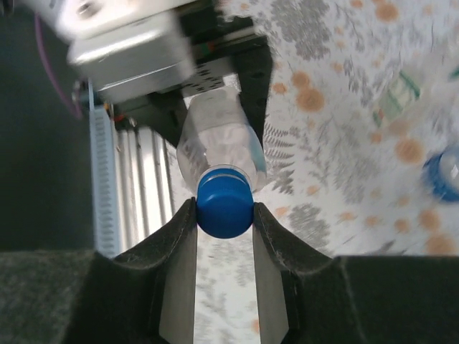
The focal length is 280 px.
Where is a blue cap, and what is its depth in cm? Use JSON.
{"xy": [224, 208], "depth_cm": 13.6}
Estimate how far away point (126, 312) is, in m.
0.049
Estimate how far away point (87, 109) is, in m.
0.520
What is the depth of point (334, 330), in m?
0.042
